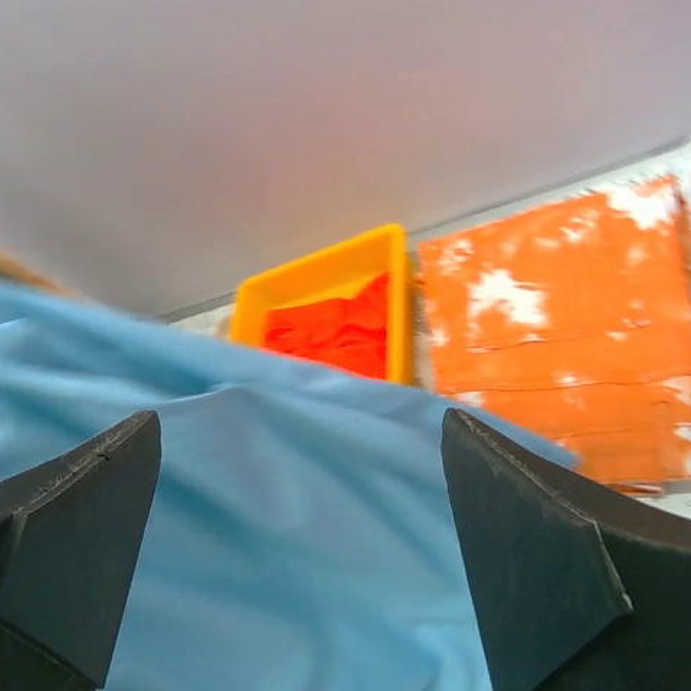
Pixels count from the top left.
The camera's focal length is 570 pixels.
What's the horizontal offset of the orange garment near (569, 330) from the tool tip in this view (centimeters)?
22.6 centimeters to the right

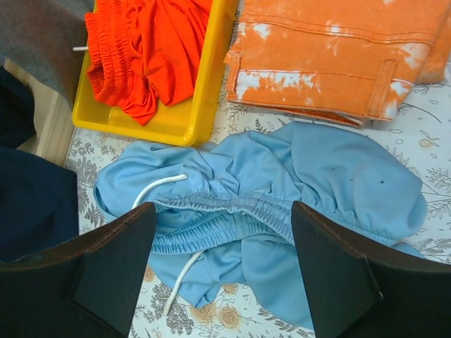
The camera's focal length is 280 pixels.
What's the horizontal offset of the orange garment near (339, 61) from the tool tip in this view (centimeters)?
11.8 centimeters to the right

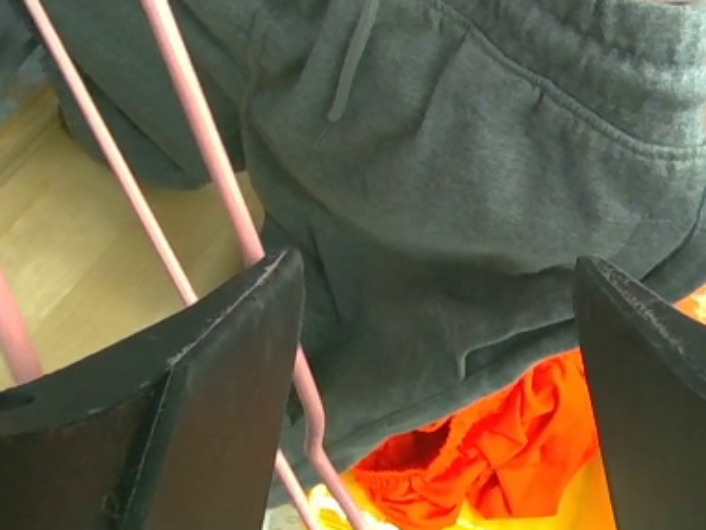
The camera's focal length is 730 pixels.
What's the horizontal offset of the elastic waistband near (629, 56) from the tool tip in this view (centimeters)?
5.6 centimeters to the right

